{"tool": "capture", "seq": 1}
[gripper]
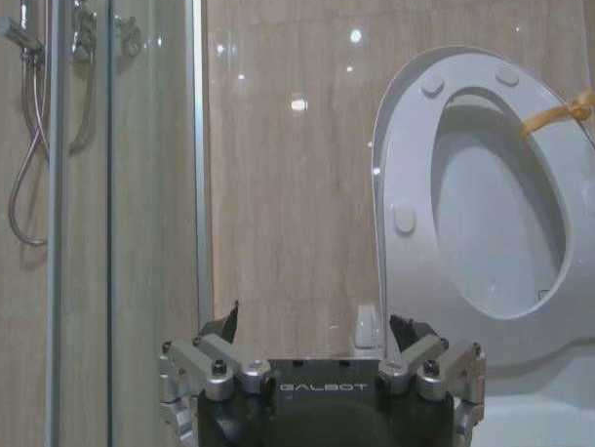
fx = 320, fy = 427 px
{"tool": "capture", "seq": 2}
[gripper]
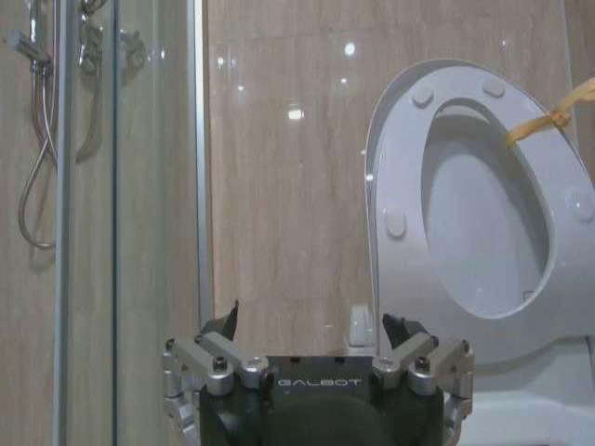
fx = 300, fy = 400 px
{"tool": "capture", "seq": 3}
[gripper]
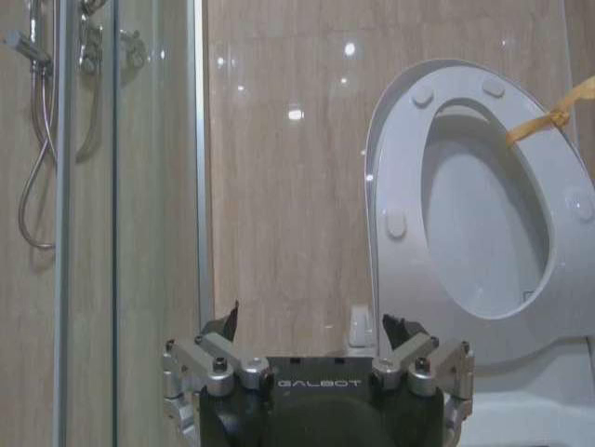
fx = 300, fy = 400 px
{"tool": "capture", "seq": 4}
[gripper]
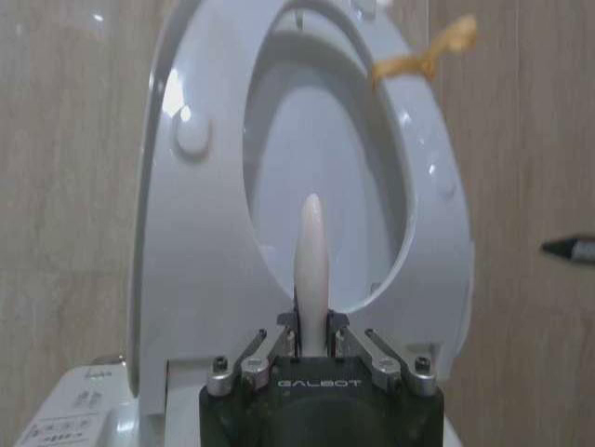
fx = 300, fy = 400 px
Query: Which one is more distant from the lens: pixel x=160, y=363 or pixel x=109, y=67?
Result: pixel x=109, y=67
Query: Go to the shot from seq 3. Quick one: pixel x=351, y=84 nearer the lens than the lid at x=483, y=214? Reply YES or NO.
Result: NO
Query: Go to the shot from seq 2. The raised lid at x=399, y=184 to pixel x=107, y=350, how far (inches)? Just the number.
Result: 19.8
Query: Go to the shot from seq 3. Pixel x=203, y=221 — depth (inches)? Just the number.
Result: 33.3
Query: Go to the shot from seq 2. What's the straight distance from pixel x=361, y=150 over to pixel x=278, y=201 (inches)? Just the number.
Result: 10.6
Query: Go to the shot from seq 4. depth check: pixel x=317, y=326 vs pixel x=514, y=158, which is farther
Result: pixel x=514, y=158
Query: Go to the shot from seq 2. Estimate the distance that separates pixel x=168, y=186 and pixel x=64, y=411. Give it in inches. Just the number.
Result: 16.4
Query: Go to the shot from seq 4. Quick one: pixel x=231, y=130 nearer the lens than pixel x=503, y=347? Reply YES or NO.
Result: YES
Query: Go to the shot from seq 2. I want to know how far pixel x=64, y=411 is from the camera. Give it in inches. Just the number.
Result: 15.1
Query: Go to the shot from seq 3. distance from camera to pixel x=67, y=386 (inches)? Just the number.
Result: 15.4
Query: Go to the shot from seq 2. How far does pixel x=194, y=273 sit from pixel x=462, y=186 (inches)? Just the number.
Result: 25.8
